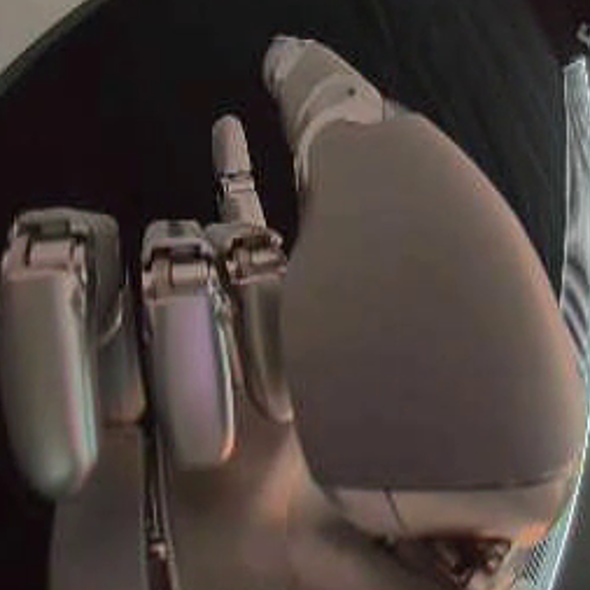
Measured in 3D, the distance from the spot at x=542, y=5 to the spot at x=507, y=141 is 58 inches.
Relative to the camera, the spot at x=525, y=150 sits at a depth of 41 inches.
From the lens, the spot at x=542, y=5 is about 53 inches away.
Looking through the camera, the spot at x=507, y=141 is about 39 inches away.
